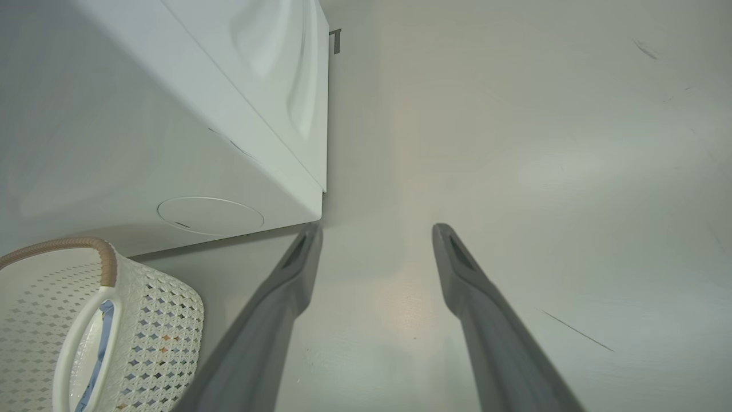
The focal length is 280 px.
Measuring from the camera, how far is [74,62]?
154 mm

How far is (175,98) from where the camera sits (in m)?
0.185

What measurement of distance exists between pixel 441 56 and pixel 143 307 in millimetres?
575

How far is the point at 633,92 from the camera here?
0.351m

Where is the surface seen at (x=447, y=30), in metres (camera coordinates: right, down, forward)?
(0.157, -0.378, 0.524)

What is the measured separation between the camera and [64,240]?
304 millimetres

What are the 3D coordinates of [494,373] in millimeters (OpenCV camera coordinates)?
(30, 33, 64)

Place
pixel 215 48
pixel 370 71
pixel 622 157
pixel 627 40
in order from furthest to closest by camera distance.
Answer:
1. pixel 370 71
2. pixel 627 40
3. pixel 622 157
4. pixel 215 48

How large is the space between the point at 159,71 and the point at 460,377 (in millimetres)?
344

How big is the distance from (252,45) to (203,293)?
334 millimetres

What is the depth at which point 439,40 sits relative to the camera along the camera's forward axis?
1.692 feet

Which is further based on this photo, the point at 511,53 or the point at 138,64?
the point at 511,53

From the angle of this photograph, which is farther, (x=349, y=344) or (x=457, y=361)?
(x=349, y=344)

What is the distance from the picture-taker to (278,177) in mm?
288

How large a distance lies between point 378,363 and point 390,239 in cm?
14.8

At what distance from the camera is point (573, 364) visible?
0.249 meters

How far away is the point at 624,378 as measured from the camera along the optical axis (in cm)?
23.3

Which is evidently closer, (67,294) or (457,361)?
(457,361)

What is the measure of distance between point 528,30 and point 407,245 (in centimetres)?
43.6

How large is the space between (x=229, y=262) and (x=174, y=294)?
93 millimetres

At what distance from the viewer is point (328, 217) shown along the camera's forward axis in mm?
412

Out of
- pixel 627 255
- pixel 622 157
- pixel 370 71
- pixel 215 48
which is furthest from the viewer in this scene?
pixel 370 71

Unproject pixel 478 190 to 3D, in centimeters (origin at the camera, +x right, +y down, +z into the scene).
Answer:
(14.6, -5.0, 35.8)
